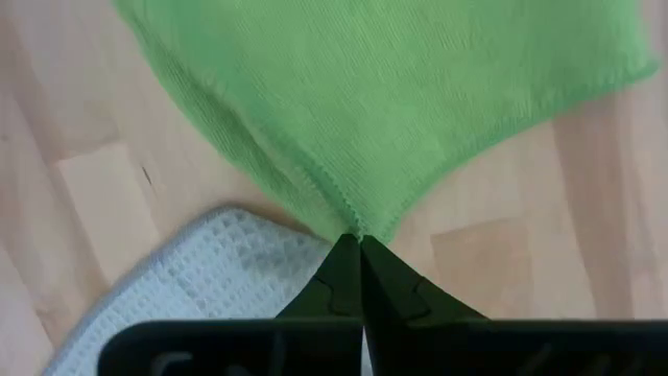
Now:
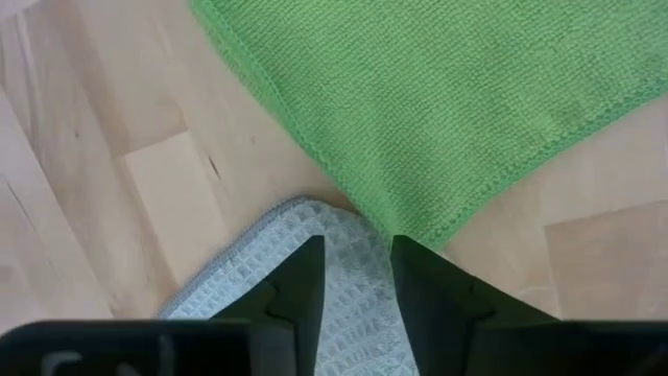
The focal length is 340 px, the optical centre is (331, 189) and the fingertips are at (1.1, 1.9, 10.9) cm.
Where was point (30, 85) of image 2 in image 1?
out of view
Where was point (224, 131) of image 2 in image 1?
[157, 143]
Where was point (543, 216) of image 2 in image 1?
[430, 227]
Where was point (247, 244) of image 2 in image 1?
[177, 248]
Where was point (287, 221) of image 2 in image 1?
[213, 227]
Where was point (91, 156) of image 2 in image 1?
[21, 161]
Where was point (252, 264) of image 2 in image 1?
[181, 266]
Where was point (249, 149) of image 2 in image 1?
[180, 161]
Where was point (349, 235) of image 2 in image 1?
[265, 240]
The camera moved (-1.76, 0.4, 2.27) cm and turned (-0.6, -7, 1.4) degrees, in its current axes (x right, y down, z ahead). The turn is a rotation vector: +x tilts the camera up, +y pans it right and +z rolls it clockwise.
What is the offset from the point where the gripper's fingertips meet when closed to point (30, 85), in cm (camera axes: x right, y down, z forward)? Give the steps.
Same point in image 1: out of view, so can't triangulate
Depth ≈ 16.9 cm
Right of the camera ≈ -15.2 cm
Down from the camera ≈ -5.3 cm
From the fingertips = (right, down, depth) - fingertips = (-15.2, -5.3, 16.9) - (1.1, 1.9, 10.9) = (-16.3, -7.2, 6.0) cm
Between the fingers? no
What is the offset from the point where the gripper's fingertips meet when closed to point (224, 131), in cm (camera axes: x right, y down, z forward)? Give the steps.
Same point in image 1: (157, 143)
Lens distortion: small
Without the rotation = (157, 143) rotated by (0.6, 7, -1.4) degrees = (205, 145)
Shift in x = 205 - 224 = -19 px
Pixels from centre = 205 - 331 = -126 px
Depth = (focal length * move right - pixels from centre * move ahead) / shift = (340 * (-1.76) - (-126) * 2.27) / (-19) = (-598.4 - (-286.02)) / (-19) = -312.38 / (-19) = 16.4 cm
Right of the camera = (x - centre x) * depth / focal length = (224 - 331) * 16.4 / 340 = -5.2 cm
Down from the camera = (y - centre y) * depth / focal length = (131 - 189) * 16.4 / 340 = -2.8 cm
From the fingertips = (right, down, depth) - fingertips = (-5.2, -2.8, 16.4) - (1.1, 1.9, 10.9) = (-6.3, -4.7, 5.5) cm
Between the fingers? no
